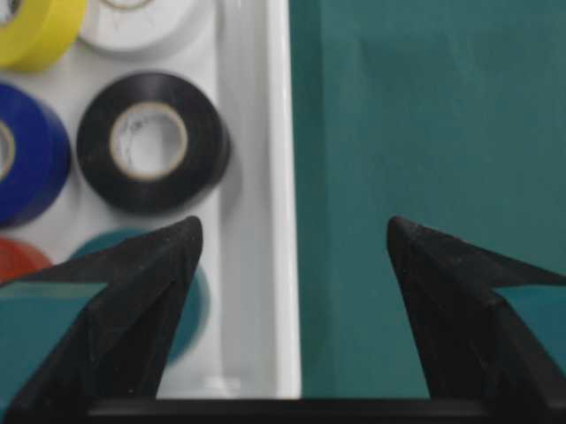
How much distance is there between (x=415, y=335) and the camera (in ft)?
0.462

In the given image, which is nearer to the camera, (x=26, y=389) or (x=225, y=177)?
(x=26, y=389)

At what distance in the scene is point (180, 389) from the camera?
270 millimetres

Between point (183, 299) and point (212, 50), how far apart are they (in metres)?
0.176

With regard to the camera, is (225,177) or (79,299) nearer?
(79,299)

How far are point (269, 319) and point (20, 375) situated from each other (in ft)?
0.524

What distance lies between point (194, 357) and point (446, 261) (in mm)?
181

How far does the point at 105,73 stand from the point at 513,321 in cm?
25.6

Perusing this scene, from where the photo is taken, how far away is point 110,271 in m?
0.112

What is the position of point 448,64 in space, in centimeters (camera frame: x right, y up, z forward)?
(8.7, 7.1, 27.8)

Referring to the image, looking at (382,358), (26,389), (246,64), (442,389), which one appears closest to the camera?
(26,389)

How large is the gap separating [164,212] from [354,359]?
0.371 feet

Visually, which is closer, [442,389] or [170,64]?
[442,389]

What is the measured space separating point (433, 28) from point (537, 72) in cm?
5.4

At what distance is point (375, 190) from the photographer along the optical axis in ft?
0.899

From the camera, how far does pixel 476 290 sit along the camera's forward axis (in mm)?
103

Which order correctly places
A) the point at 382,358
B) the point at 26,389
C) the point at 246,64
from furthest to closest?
the point at 246,64 → the point at 382,358 → the point at 26,389

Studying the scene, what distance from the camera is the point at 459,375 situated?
12.4 centimetres

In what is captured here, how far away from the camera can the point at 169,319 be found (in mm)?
140

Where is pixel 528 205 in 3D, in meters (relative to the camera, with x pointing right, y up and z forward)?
(0.120, 0.001, 0.265)

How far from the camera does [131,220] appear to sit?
282 mm

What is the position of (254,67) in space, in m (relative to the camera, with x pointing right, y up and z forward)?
(-0.010, 0.072, 0.286)

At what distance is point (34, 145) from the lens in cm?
27.3
